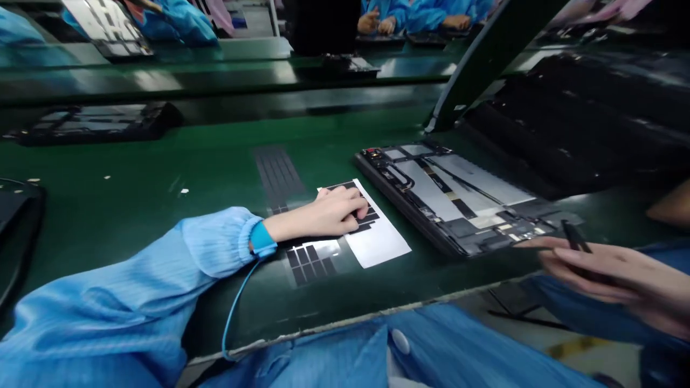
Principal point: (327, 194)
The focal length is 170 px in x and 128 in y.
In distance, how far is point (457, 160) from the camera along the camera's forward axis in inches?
10.52

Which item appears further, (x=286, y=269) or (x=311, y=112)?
(x=311, y=112)

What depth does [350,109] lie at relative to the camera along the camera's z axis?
0.983 meters

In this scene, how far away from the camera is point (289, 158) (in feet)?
1.049

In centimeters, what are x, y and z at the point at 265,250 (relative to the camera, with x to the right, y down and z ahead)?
(-6.4, 7.7, 17.3)

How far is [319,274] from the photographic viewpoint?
201 millimetres

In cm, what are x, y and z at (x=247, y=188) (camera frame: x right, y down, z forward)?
(-13.2, -1.5, 27.7)

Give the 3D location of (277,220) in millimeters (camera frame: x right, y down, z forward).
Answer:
(-56, 39, 189)

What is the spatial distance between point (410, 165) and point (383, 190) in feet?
0.231

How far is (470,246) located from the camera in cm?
16.0

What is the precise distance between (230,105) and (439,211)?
115.8cm

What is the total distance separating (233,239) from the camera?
0.164 m

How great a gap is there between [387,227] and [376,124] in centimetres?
103.5

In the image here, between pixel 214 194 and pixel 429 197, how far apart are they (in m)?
0.315

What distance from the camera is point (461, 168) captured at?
0.252m

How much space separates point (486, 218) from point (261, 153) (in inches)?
14.44

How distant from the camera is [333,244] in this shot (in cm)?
22.3

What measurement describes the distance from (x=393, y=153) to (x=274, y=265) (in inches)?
11.42

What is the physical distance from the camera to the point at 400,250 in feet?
0.715
